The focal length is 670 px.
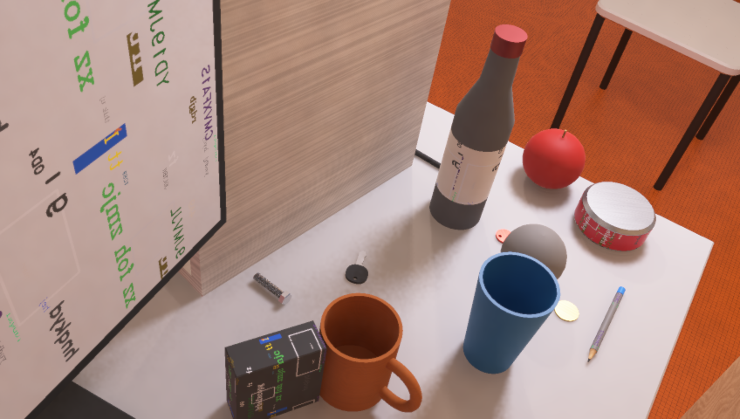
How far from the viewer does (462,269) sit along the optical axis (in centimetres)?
70.9

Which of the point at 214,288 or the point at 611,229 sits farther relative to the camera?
the point at 611,229

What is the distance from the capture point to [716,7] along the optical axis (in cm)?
202.4

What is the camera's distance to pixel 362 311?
1.910ft

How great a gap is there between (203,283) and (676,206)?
180.9 cm

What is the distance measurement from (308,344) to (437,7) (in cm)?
34.7

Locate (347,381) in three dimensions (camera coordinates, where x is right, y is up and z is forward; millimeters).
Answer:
(-18, -139, 543)

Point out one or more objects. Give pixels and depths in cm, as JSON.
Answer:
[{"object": "key", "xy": [357, 271], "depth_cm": 68.4}, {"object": "bottle", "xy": [478, 135], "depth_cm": 65.5}, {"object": "pen", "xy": [606, 322], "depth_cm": 67.4}, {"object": "can", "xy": [614, 216], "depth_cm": 74.6}]

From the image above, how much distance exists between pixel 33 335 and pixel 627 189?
640mm

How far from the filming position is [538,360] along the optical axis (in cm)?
64.0

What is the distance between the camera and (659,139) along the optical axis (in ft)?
7.549

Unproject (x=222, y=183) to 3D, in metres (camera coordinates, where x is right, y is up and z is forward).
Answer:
(-0.119, 0.021, 0.537)

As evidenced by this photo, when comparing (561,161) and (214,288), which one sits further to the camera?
(561,161)

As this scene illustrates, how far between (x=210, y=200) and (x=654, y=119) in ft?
7.217

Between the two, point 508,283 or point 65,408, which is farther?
point 508,283

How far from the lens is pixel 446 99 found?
2298 mm

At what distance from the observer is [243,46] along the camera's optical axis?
0.487 meters

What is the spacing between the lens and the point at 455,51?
252.5 centimetres
